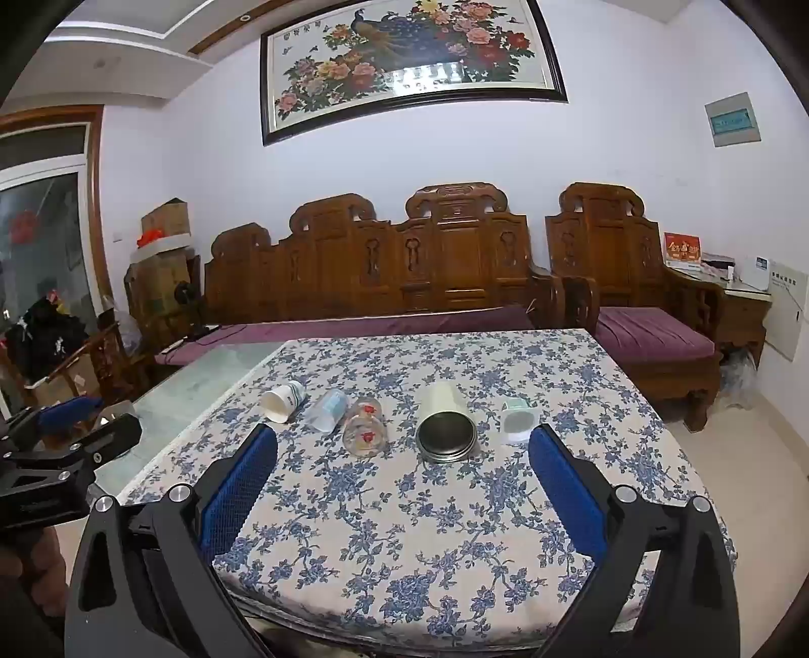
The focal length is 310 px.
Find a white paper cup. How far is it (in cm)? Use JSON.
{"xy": [284, 398], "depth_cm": 57.7}
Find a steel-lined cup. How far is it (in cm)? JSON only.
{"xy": [445, 430], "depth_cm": 46.7}
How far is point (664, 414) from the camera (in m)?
0.883
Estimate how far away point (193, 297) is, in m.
1.755
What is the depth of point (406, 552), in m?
0.302
